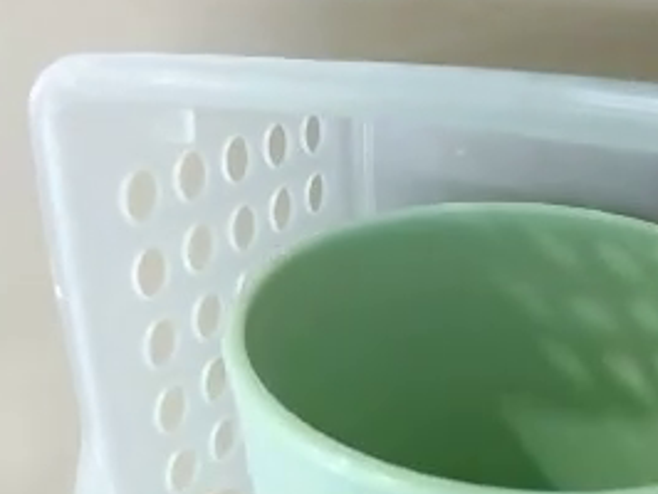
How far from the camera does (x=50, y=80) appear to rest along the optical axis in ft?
0.391

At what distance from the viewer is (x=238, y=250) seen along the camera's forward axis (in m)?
0.159

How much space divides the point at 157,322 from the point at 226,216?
0.022m

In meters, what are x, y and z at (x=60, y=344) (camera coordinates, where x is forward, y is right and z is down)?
(0.248, -0.077, 0.026)

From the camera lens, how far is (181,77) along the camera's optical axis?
111mm

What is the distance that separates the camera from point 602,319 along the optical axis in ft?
0.389

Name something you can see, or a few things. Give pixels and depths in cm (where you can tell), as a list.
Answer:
- cup (518, 485)
- basket (174, 235): 14.4 cm

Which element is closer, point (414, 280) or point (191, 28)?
point (414, 280)

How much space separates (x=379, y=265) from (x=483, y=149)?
0.192ft

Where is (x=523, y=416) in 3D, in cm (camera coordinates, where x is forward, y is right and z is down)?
(12.6, 2.8, 2.5)

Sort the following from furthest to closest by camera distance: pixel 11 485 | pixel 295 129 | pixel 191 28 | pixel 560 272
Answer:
pixel 11 485
pixel 191 28
pixel 295 129
pixel 560 272

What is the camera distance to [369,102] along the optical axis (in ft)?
0.334

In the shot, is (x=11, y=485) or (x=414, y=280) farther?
(x=11, y=485)

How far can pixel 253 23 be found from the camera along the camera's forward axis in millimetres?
188

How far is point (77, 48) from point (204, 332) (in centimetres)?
9.4

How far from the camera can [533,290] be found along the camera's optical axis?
122 millimetres

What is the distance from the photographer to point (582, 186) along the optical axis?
16.5cm
